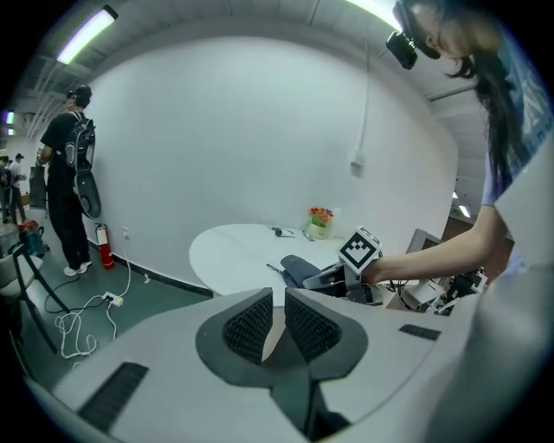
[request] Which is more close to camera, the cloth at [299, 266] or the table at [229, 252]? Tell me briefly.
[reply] Looks like the cloth.
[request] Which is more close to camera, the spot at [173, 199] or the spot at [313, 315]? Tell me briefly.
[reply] Looks like the spot at [313, 315].
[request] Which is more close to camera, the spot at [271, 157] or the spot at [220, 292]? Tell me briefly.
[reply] Looks like the spot at [220, 292].
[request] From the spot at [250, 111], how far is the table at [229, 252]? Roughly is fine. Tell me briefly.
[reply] approx 0.84 metres
